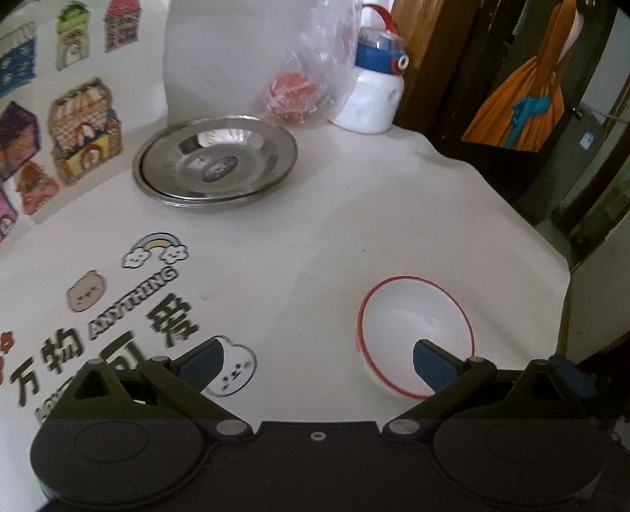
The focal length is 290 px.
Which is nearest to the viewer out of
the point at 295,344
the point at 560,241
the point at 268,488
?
the point at 268,488

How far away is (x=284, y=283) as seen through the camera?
0.755 ft

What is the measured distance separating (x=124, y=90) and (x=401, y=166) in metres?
0.347

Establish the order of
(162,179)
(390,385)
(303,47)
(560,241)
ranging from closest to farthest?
(390,385)
(162,179)
(303,47)
(560,241)

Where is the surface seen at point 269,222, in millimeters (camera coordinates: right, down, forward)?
(-44, -44, 264)

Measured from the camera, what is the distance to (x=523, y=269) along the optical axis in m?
0.297

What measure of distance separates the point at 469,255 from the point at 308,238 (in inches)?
6.89

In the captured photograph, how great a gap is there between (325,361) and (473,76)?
692mm

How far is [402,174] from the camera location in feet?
1.155

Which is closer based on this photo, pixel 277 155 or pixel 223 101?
pixel 277 155

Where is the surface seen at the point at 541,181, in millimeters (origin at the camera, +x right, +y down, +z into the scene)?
(1175, -471, 1163)

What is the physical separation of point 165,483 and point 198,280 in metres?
0.192

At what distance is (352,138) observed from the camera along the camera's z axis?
38.5cm

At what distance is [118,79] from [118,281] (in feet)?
0.672

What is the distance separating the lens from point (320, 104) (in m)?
0.351

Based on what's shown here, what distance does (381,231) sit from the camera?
28.4cm

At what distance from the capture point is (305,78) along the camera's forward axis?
0.317 meters

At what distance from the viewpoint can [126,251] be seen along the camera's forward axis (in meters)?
0.216

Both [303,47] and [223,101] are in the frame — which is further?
[223,101]

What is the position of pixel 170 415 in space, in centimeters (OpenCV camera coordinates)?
(-3.6, 3.5, 5.9)

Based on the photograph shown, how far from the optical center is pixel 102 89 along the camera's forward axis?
0.190m

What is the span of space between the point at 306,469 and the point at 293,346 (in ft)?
0.509

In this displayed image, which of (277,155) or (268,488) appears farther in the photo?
(277,155)
